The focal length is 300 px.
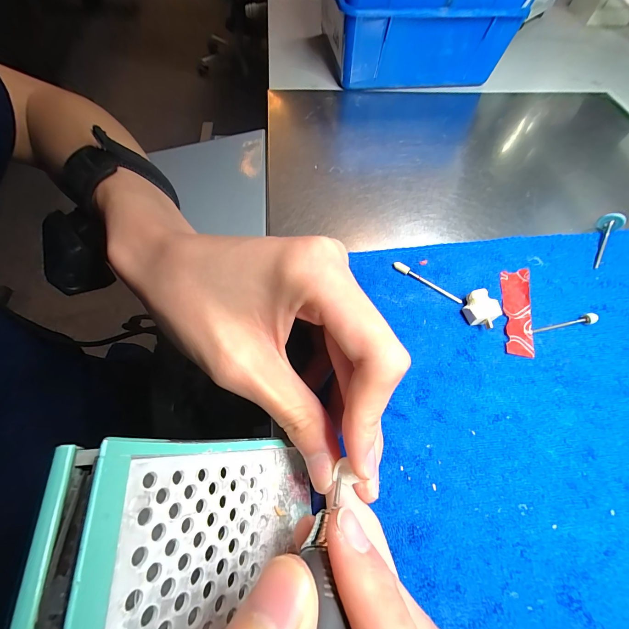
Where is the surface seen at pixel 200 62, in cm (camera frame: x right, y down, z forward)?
(-64.9, -143.5, 169.3)

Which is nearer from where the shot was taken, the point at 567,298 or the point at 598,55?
the point at 567,298

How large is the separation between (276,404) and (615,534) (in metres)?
0.166

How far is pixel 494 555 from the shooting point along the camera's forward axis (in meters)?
0.131

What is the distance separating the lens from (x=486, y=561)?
0.425 ft

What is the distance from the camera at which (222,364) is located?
4.55 inches

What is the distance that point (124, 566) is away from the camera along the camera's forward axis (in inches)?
3.38

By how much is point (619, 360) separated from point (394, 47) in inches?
11.96

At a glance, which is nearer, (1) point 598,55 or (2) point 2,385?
(2) point 2,385

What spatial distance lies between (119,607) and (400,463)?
0.380 ft

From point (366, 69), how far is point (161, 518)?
36.6cm

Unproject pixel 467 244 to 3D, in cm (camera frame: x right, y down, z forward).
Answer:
(10.7, -4.9, 20.8)

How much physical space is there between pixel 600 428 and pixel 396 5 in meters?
0.336

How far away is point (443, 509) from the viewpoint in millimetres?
138

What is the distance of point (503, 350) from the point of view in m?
0.173

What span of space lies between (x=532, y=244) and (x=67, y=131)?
0.365 meters

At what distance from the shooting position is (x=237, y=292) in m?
0.117

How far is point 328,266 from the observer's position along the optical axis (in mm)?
106

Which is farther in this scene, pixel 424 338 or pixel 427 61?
pixel 427 61

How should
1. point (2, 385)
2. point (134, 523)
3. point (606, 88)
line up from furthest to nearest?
point (606, 88) → point (2, 385) → point (134, 523)

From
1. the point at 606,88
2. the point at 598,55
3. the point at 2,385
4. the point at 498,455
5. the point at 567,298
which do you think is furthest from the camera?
the point at 598,55

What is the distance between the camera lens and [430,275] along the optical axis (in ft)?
0.645

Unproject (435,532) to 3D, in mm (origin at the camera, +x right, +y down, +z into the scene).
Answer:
(55, 99, 134)
